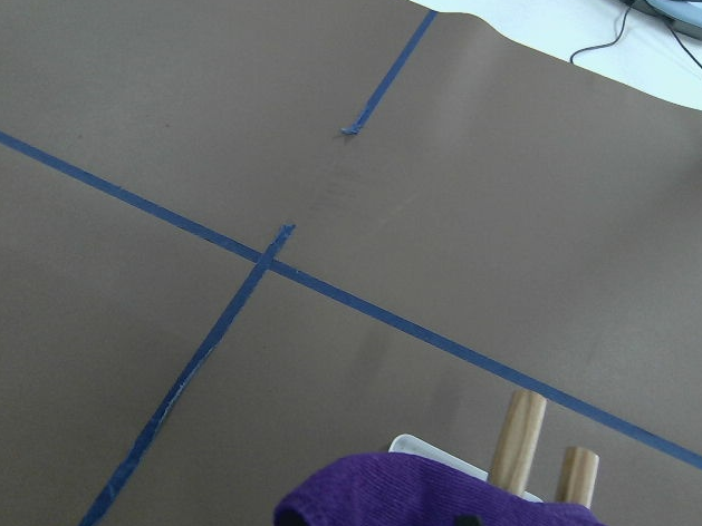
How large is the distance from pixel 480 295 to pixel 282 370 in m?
0.170

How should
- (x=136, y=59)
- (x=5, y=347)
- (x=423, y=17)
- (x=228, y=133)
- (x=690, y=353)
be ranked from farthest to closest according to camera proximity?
1. (x=423, y=17)
2. (x=136, y=59)
3. (x=228, y=133)
4. (x=690, y=353)
5. (x=5, y=347)

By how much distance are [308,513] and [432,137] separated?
0.389 meters

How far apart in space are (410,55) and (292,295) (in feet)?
1.044

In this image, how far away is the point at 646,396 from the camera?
0.392m

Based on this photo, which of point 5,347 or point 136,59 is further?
point 136,59

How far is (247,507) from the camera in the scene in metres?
0.334

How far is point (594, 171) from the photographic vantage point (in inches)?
19.84

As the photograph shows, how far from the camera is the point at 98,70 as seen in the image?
1.698 ft

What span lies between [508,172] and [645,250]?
0.457ft

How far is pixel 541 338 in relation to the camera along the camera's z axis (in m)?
0.409

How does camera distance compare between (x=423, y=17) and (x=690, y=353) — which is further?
(x=423, y=17)

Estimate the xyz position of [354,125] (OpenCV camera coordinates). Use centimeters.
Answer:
(0.3, -13.5, 50.9)

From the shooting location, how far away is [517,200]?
0.478m

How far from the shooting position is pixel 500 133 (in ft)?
1.705

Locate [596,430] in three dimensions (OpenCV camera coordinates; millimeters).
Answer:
(178, 122, 376)

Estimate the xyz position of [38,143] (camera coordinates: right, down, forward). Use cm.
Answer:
(-28.1, -10.8, 46.6)

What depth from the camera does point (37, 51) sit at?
0.524 metres

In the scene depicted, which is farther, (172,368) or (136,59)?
(136,59)

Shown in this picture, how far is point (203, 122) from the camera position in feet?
1.622

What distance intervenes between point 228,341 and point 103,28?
0.387m

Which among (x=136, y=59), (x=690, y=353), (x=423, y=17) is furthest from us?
(x=423, y=17)

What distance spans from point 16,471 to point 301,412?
0.187m
